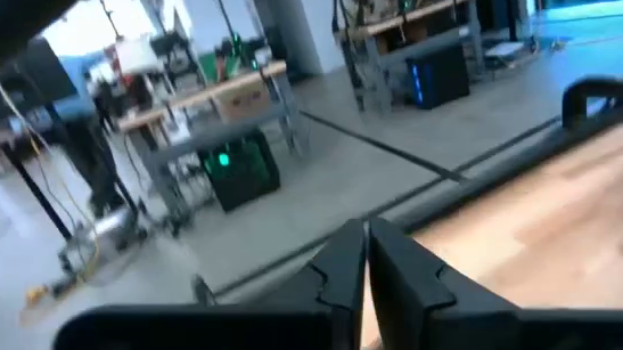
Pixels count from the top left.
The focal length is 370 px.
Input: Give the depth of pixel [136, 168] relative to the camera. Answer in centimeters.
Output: Somewhere near 330.0 centimeters.
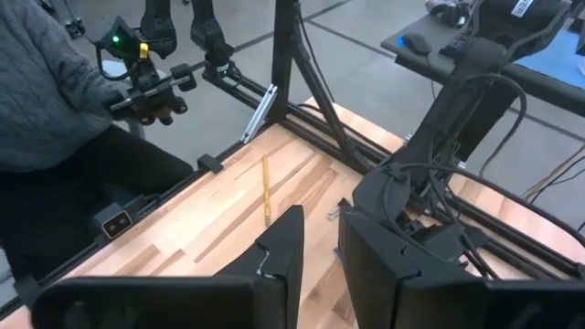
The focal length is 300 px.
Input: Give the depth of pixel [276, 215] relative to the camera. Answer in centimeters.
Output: Somewhere near 58.9 centimeters.
